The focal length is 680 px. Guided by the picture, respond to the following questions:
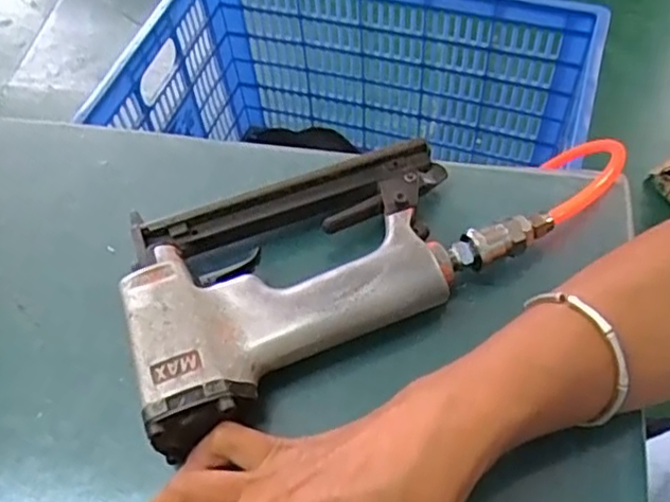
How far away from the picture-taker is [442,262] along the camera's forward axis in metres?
0.35

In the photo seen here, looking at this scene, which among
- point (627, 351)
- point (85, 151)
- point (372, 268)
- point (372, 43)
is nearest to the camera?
point (627, 351)

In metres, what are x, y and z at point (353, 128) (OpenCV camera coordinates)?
(0.039, -0.253, 1.400)

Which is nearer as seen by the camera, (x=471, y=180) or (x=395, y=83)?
(x=471, y=180)

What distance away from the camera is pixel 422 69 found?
47.82 inches

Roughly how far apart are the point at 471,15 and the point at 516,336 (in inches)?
34.77

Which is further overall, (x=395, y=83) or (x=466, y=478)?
(x=395, y=83)

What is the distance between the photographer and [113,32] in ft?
5.77

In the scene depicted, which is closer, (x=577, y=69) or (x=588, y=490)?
(x=588, y=490)

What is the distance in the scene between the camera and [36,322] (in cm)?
38.7

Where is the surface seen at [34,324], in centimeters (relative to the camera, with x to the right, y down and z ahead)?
(-16.8, 4.1, 38.6)

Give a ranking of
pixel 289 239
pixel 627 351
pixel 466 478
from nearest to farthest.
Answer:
pixel 466 478, pixel 627 351, pixel 289 239

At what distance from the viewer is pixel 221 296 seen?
0.35 metres

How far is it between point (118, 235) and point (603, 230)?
29.1 cm

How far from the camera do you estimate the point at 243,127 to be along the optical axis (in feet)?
4.72

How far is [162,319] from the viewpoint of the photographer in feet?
1.08

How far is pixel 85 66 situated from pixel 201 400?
63.03 inches

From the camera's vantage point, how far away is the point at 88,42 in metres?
1.73

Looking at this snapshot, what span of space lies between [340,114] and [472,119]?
0.27m

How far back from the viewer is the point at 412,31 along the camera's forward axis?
1.15 meters

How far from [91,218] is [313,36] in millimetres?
886

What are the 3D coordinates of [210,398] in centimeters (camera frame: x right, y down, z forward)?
(-5.5, 6.6, 30.4)

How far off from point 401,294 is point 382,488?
0.366ft
